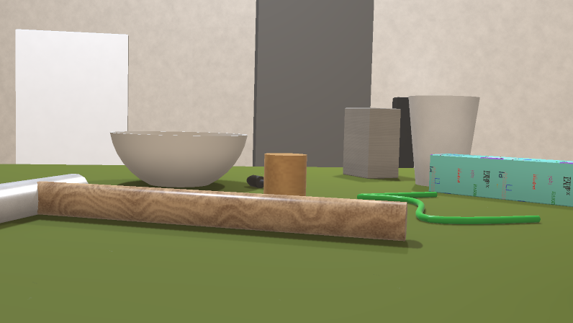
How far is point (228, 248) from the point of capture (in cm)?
35.9

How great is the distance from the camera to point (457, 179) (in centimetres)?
65.5

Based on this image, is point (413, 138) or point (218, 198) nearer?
point (218, 198)

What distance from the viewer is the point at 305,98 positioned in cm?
210.9

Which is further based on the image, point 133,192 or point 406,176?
point 406,176

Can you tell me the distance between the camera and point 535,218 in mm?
480

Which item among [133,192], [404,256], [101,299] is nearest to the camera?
[101,299]

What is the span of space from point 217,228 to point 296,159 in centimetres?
14.2

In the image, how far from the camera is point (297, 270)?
1.025 ft

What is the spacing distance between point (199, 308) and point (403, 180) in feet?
1.92

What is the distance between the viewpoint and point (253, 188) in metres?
0.67

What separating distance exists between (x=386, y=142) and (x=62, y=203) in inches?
19.18

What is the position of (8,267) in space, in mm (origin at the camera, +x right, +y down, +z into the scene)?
(-139, 53, 302)

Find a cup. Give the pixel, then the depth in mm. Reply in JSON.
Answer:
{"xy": [440, 128], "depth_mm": 715}

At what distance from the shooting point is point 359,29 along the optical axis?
2127 millimetres

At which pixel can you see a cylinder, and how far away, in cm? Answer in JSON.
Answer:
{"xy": [285, 174], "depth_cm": 54.3}

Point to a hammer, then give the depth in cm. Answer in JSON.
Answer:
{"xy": [186, 208], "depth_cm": 41.5}

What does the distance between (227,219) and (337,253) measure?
89mm

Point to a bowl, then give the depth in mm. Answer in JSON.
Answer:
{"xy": [178, 156], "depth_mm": 621}

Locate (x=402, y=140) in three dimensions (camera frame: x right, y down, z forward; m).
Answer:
(0.377, -0.069, 1.990)

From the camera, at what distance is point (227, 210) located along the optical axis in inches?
16.05
